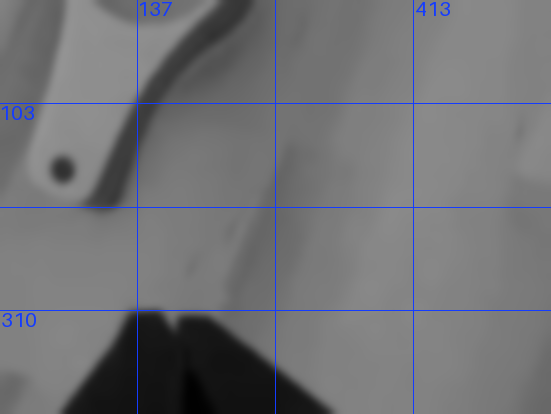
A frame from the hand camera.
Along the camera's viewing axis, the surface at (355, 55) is 418 millimetres out.
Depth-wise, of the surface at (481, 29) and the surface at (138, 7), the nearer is the surface at (138, 7).
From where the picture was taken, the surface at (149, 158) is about 411 millimetres away.
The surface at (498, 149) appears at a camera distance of 413 millimetres.
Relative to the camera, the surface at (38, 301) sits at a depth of 401 millimetres.
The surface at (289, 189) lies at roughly 409 millimetres from the camera.
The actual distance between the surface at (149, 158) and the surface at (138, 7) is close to 78 millimetres.
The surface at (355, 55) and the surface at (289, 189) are 66 millimetres apart.
